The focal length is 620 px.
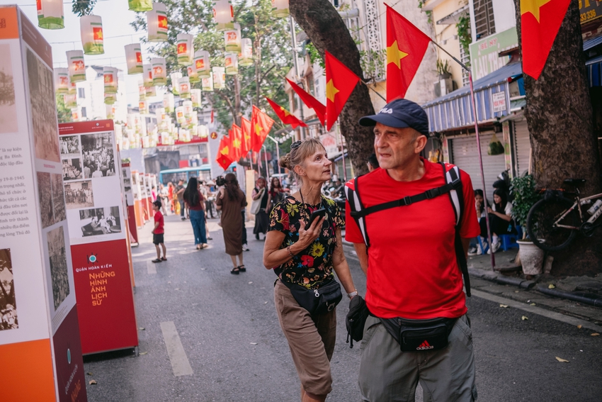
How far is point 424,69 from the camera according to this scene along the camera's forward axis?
21422mm

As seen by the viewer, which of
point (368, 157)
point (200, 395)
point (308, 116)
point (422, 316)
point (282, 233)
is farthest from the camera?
point (308, 116)

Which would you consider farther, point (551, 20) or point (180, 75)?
point (180, 75)

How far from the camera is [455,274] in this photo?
2.82 meters

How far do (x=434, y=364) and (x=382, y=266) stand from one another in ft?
1.62

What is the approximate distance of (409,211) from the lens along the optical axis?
2.78 metres

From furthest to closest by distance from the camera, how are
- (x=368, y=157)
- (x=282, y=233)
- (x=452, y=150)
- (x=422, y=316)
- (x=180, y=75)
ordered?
(x=180, y=75) → (x=452, y=150) → (x=368, y=157) → (x=282, y=233) → (x=422, y=316)

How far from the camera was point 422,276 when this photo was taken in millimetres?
2732

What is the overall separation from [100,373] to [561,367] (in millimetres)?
4243

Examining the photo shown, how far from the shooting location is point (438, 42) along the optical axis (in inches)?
779

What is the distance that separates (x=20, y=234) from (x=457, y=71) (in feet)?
55.0

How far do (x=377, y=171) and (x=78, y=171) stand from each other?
13.4 ft

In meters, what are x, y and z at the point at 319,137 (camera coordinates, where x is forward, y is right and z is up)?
(37.53, 1.14, 3.88)

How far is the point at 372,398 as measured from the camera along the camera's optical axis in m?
2.82

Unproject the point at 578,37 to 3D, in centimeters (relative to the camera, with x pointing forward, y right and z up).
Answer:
(785, 353, 208)

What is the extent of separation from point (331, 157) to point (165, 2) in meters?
12.0

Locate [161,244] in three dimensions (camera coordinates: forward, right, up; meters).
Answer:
(14.74, -3.33, -1.05)

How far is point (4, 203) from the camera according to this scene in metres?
3.08

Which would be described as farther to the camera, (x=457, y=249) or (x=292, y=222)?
(x=292, y=222)

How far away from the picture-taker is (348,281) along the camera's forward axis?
4.05 m

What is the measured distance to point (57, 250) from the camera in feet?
11.5

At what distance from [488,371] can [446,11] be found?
14898mm
